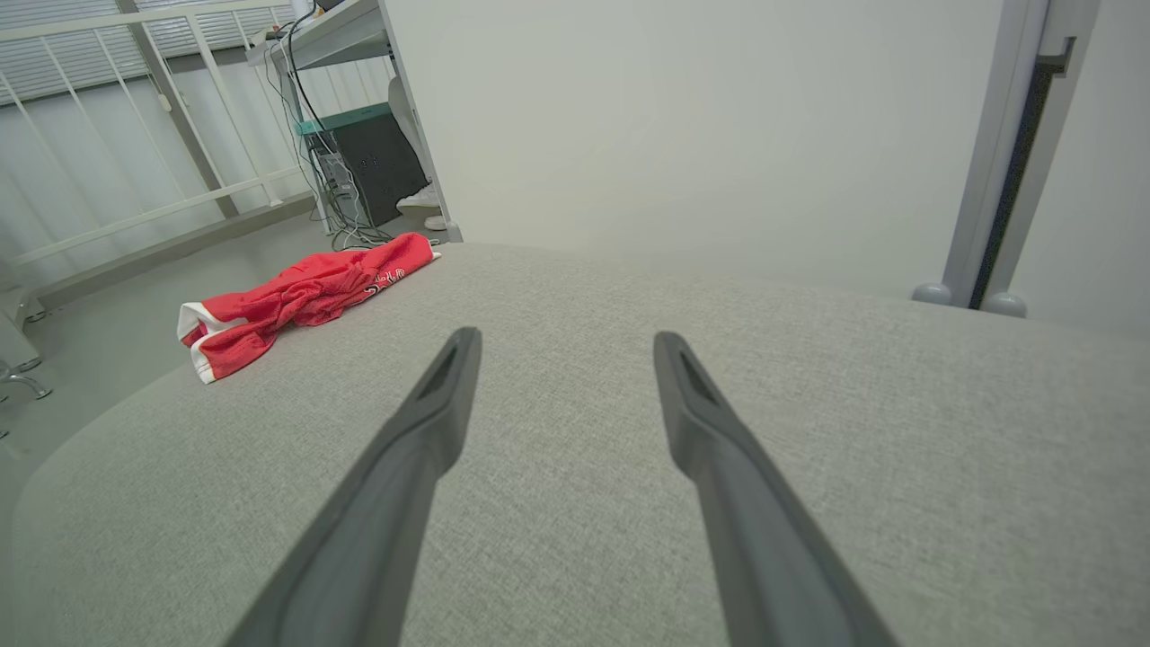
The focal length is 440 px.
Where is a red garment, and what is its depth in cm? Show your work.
Location: (229, 326)
Endpoints: (188, 346), (431, 247)
Size in pixels = sqrt((431 - 188)^2 + (346 - 247)^2) = 262 px
Physical size: about 25.8 cm
Distance from the camera = focal length * physical size / size in pixels = 440 * 25.8 / 262 = 43.3 cm
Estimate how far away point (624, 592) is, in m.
0.158
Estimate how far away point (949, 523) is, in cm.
15.6
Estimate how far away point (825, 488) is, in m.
0.177
